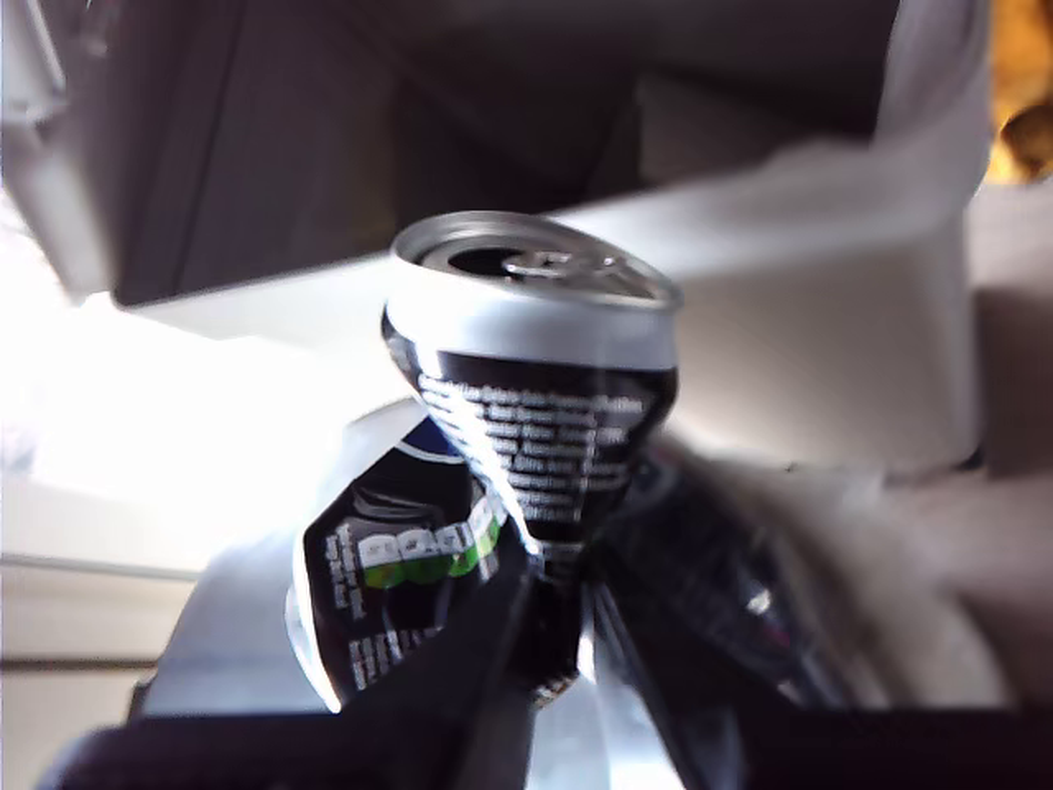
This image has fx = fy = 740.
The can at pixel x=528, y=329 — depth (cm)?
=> 10.8 cm
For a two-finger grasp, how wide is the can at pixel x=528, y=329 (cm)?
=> 4.6 cm
